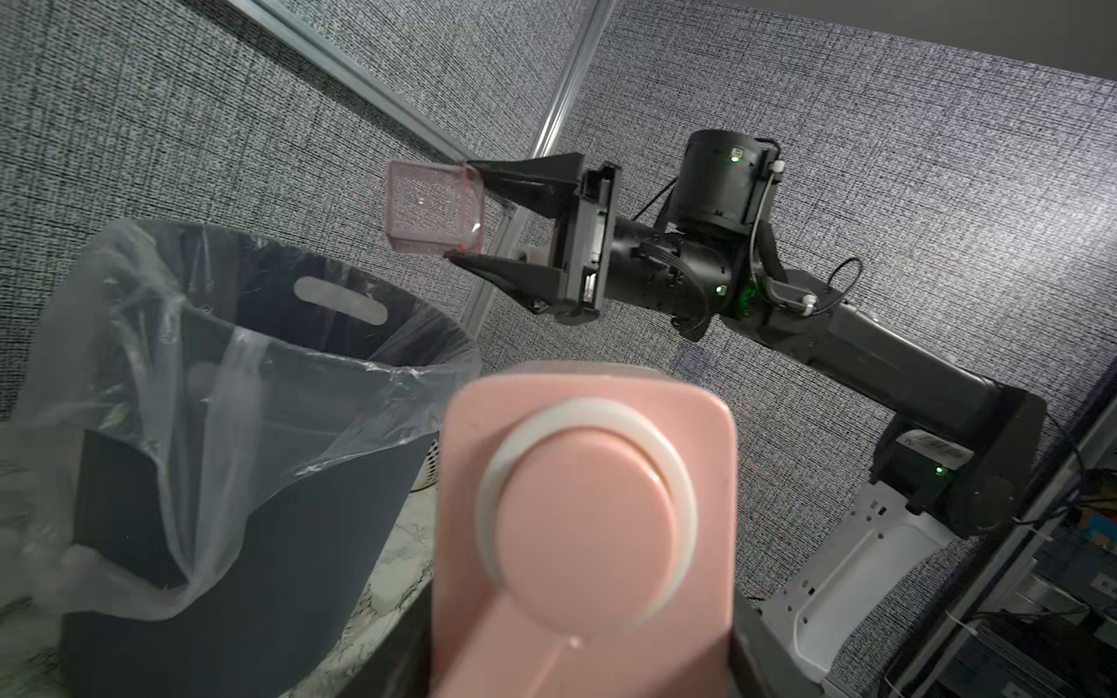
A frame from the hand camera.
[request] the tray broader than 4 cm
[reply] Yes
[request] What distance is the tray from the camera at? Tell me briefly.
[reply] About 23.2 cm.
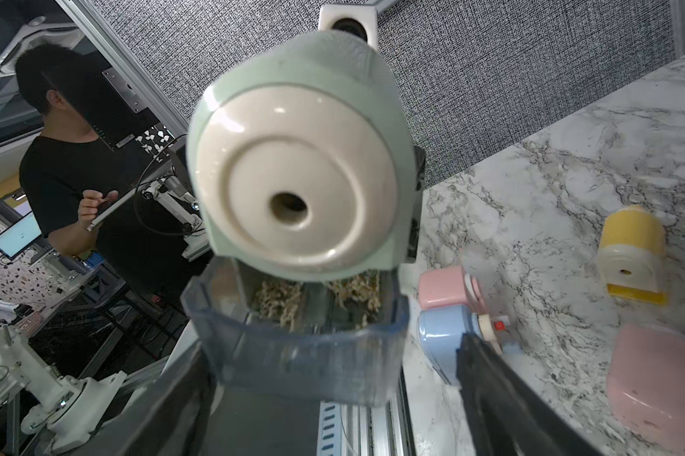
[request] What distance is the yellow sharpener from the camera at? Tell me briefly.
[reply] About 29.3 cm.
